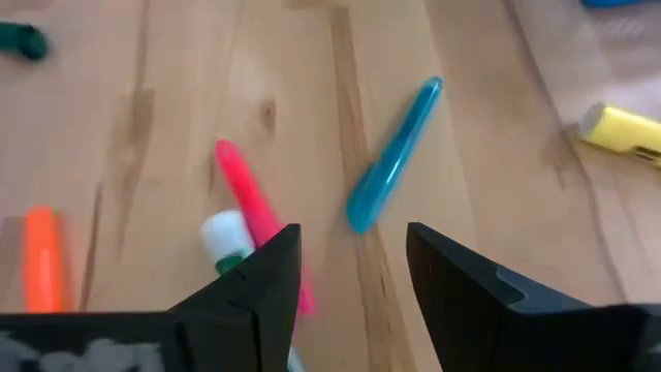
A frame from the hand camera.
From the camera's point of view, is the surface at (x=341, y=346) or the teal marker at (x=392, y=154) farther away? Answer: teal marker at (x=392, y=154)
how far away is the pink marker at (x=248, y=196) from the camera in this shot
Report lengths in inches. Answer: 5.9
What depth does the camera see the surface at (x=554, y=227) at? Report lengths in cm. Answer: 14.9
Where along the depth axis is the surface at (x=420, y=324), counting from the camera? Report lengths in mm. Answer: 137
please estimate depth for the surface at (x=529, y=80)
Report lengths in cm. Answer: 17.4
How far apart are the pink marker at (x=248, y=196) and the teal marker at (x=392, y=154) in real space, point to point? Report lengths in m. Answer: 0.069
